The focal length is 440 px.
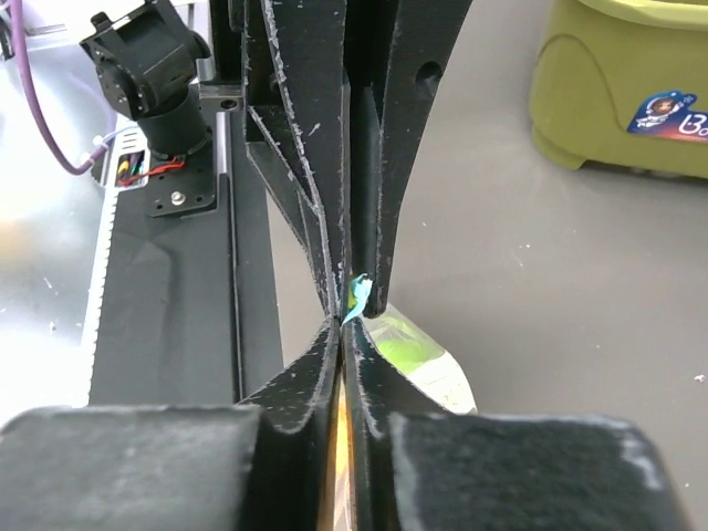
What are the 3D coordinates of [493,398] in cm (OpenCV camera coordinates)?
(10.3, 9.5, 31.7)

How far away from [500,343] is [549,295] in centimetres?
6.1

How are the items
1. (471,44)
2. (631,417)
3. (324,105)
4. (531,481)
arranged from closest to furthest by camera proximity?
(531,481) < (324,105) < (631,417) < (471,44)

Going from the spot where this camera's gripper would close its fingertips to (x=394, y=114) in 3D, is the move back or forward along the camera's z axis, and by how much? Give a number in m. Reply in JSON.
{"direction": "back", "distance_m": 0.028}

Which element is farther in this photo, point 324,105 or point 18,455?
point 324,105

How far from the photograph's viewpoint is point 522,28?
54.4cm

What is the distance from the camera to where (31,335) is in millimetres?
372

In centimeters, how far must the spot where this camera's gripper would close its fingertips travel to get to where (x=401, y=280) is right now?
23.0

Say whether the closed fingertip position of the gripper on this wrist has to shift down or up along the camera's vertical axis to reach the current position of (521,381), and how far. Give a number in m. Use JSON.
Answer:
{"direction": "down", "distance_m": 0.063}

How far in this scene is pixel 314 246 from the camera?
149 mm

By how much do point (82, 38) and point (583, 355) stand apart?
1.527ft

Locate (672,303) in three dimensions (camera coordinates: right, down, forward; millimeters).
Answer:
(254, 28, 342)

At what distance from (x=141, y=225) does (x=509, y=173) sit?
0.366 meters

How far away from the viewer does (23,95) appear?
557 millimetres

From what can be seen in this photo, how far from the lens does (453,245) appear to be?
388mm

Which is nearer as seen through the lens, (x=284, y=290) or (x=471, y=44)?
(x=284, y=290)

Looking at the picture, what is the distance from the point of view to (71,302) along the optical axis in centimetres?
38.6

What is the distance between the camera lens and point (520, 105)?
47.2cm

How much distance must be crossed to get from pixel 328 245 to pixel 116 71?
1.083ft

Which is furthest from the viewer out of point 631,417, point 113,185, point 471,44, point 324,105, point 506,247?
point 471,44

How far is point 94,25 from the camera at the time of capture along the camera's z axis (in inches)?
12.94

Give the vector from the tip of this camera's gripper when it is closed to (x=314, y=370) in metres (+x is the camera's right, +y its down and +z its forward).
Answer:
(-0.005, 0.003, -0.049)

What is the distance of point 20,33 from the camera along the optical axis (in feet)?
1.052

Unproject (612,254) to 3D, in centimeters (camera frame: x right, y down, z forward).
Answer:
(22.2, -1.2, 37.0)

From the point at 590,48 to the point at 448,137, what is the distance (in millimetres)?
163

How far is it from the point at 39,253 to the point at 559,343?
0.480m

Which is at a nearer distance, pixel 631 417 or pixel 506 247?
pixel 631 417
